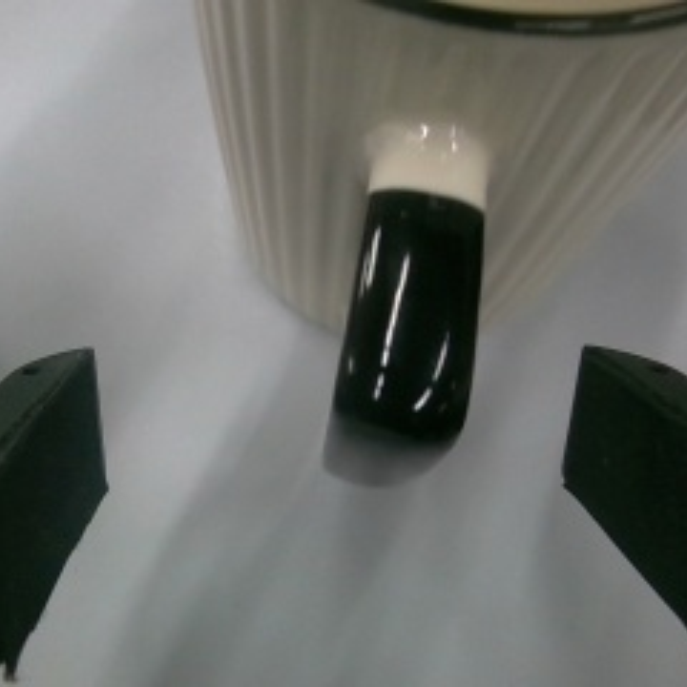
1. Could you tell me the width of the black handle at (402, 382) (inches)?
Close to 0.5in.
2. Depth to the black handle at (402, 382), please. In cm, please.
Roughly 6.6cm.
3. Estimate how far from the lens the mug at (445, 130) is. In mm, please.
Estimated at 74mm.
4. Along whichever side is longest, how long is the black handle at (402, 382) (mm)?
Best guess, 27mm.
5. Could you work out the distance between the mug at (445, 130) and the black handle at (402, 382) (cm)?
roughly 3.2cm
